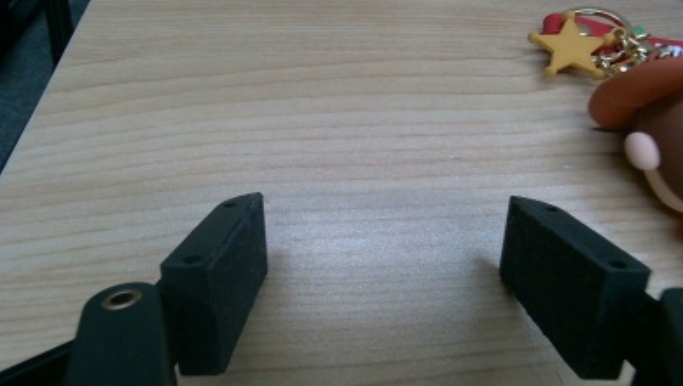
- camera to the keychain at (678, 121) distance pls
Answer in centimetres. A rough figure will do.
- Roughly 10 cm.
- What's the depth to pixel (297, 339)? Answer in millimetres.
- I'd estimate 96 mm.
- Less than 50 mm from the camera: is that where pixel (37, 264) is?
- No.
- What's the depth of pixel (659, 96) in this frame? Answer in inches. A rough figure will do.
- Approximately 4 in.
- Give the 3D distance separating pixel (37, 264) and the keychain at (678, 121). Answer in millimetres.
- Just about 181 mm.
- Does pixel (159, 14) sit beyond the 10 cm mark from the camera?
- Yes.
